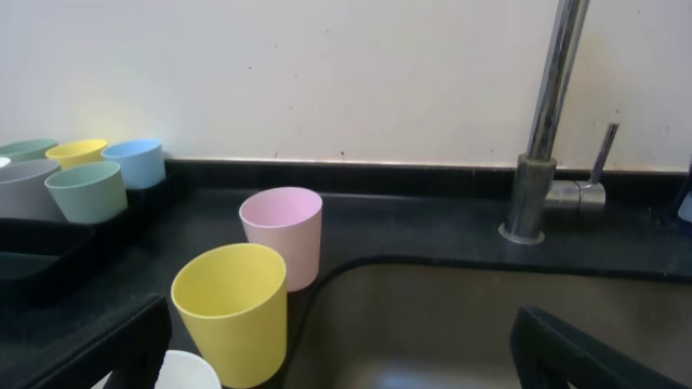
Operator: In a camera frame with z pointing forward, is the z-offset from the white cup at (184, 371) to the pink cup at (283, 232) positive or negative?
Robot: Positive.
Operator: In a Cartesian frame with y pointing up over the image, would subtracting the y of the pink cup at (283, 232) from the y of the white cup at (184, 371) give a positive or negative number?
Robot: Negative.
